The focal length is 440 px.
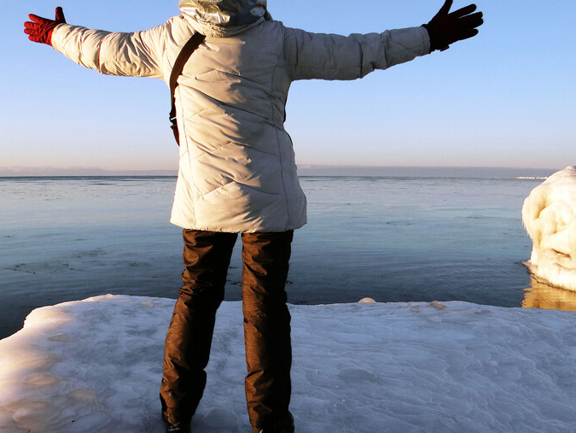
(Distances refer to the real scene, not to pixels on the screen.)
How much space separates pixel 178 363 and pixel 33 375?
1097 mm

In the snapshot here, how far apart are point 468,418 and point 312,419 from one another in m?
0.89

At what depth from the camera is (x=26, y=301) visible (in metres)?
6.53

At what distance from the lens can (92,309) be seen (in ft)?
13.7

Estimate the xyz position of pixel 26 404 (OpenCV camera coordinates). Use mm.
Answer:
(-1347, 966, 2319)

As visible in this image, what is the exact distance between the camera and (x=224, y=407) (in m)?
2.52

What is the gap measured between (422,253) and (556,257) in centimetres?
278

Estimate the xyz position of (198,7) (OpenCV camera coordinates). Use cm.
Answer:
(-41, -95, 195)

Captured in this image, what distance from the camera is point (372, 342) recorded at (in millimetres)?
3831

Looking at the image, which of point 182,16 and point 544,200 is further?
point 544,200

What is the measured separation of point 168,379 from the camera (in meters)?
2.22

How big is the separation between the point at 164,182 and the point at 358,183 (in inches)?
1130

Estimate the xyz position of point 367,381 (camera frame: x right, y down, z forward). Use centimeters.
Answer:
(52, 108, 297)

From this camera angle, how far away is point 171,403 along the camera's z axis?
218 centimetres

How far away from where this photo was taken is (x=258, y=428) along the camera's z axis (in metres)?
2.09

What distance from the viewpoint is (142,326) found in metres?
3.94

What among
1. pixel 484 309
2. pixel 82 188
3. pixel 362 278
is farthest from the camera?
pixel 82 188

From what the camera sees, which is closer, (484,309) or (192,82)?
(192,82)

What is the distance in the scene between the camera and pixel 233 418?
94.8 inches

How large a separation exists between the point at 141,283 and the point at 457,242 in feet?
28.5

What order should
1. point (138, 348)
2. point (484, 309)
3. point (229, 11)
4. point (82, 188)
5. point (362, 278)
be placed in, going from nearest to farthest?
1. point (229, 11)
2. point (138, 348)
3. point (484, 309)
4. point (362, 278)
5. point (82, 188)

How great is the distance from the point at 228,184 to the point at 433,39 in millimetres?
1207
